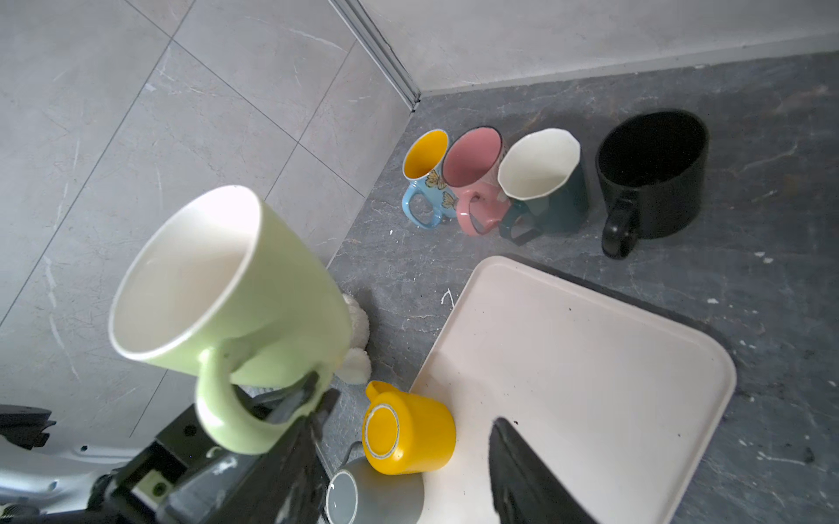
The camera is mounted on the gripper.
1. What's the end-to-end length of the yellow mug at (x=409, y=437)?
Roughly 4.6in at its longest.
2. What's the camera's distance to the handle at (x=622, y=221)?
It's roughly 10.9in from the lens.
3. Could you check which is nearer to the camera, the red-lined mug at (x=476, y=153) or the yellow mug at (x=409, y=437)?
The closer one is the yellow mug.
